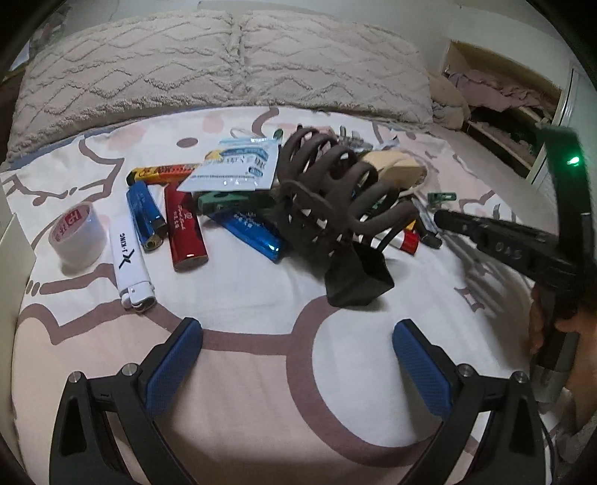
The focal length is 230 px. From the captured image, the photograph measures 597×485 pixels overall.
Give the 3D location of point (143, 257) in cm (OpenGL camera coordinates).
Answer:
(-9.4, -0.1, -12.0)

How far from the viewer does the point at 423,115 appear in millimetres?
573

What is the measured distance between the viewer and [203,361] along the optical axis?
3.49 inches

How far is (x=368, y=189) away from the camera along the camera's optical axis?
10.7 cm

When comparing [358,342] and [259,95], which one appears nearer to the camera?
[358,342]

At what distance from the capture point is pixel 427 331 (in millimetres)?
112

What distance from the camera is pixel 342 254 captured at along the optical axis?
11.6 cm

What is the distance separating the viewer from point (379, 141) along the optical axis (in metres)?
0.294

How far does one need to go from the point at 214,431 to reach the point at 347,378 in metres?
0.063

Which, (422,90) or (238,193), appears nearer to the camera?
(238,193)

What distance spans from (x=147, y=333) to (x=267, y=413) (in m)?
0.068

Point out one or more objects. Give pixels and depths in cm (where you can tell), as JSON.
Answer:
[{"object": "tape roll", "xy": [77, 233]}, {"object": "white lighter", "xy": [131, 265], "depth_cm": 10.8}, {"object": "red lighter", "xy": [185, 228], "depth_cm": 13.3}, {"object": "patterned bedsheet", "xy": [243, 392], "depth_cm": 8.2}]

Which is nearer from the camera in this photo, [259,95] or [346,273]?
[346,273]

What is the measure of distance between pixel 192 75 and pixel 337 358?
538 mm

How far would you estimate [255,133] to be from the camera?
23.8 cm

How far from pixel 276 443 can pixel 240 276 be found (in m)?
0.087

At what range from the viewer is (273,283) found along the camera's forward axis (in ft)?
0.408

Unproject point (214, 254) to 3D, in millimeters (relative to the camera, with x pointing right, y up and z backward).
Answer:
(-49, 1, -132)
